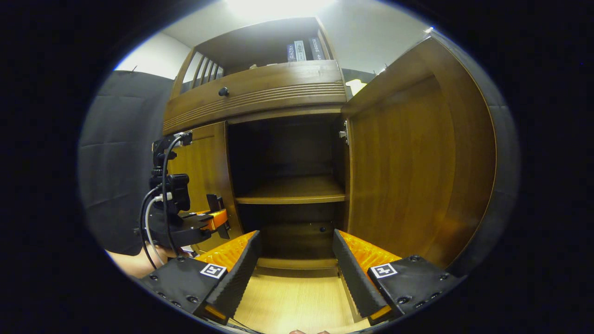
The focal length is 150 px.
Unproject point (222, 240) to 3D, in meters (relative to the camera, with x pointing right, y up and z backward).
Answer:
(-0.239, -0.247, -0.375)

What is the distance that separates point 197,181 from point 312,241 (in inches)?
20.23

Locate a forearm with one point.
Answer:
(132, 262)

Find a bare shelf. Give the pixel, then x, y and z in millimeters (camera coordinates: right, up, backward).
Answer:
(292, 190), at (-17, -65, -428)

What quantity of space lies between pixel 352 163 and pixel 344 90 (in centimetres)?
18.7

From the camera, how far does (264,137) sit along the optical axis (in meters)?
0.672

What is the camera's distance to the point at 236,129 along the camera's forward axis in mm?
382

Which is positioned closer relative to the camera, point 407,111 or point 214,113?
point 407,111

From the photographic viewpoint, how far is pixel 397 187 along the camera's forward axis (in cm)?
12.9

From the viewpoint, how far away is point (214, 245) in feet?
1.276

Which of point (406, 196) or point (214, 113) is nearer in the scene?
point (406, 196)

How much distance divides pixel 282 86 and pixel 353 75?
1126 mm

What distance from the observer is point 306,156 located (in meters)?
0.701

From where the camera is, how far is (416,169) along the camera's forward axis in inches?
3.81

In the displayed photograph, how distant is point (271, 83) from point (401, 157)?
0.316m

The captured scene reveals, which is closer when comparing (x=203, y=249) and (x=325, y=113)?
(x=325, y=113)

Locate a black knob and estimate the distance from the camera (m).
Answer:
(223, 91), 0.282 m

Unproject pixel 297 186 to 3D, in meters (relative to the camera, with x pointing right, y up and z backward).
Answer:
(-0.002, -0.056, -0.471)

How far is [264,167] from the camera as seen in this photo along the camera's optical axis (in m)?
0.699

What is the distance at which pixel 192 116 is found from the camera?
310 mm
